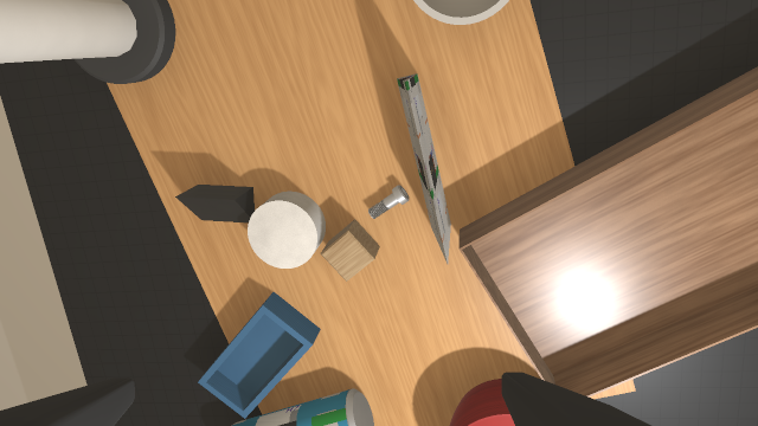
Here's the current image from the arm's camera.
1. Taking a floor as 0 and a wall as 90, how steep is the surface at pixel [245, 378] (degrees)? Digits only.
0
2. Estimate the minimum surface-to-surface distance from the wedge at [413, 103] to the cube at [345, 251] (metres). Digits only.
0.047
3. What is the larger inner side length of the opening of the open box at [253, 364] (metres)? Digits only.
0.097
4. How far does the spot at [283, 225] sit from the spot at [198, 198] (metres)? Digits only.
0.071
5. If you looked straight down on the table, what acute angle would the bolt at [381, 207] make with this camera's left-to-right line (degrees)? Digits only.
36
